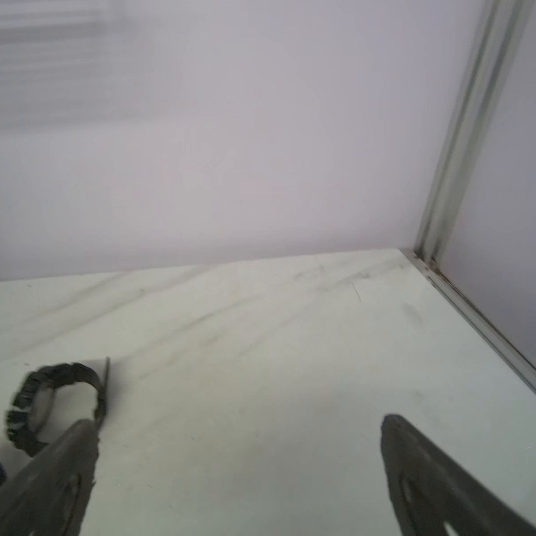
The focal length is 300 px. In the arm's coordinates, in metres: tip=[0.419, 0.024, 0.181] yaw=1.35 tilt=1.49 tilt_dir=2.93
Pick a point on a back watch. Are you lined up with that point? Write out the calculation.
Back watch: at (57, 403)
Spot straight below the gripper: below the picture
Error right in the picture ≈ -0.180 m
Error up in the picture ≈ 0.128 m
Picture right, in the arm's axes = (cos(yaw), sin(yaw)) = (cos(1.35), sin(1.35)) = (0.219, 0.976)
Picture up, in the arm's axes = (-sin(yaw), cos(yaw)) = (-0.976, 0.219)
Move = error right × picture right + error up × picture up = -0.180 × (0.219, 0.976) + 0.128 × (-0.976, 0.219) = (-0.164, -0.148) m
New position = tip + move = (0.419, 0.024) + (-0.164, -0.148) = (0.255, -0.124) m
Length of the move = √((-0.164)² + (-0.148)²) = 0.221 m
Lined up (within 0.02 m)? 0.221 ≥ 0.02, so no
